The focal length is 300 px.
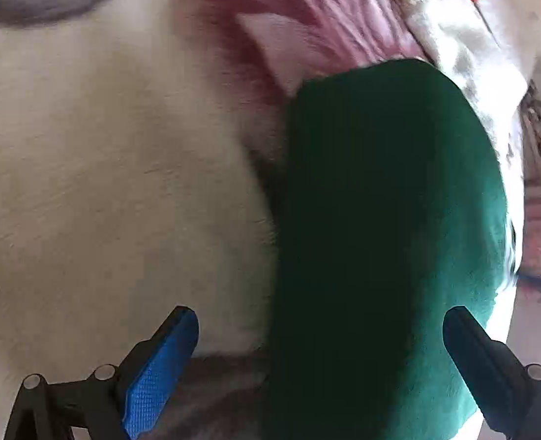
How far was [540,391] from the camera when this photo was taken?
44 mm

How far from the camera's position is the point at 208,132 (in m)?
0.175

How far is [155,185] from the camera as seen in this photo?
15.4cm

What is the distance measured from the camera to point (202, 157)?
0.565ft

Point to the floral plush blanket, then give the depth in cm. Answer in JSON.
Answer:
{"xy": [86, 191], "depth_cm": 13.2}

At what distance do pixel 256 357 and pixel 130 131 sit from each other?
156 mm

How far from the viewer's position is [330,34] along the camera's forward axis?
0.830 feet

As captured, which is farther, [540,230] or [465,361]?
[540,230]

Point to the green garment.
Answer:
(385, 269)

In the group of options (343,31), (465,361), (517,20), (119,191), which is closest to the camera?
(465,361)

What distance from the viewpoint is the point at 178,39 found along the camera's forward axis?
0.536ft

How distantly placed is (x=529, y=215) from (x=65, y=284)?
1.838m

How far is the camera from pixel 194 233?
167 mm

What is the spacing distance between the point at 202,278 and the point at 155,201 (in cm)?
5.0

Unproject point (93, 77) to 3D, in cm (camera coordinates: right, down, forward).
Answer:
(-10.1, -7.7, 13.2)

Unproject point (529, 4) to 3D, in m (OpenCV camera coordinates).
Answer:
(1.159, -1.043, 0.725)

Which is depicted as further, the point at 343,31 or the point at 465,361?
the point at 343,31

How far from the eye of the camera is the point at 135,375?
0.071 meters

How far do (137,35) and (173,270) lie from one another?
0.466 ft
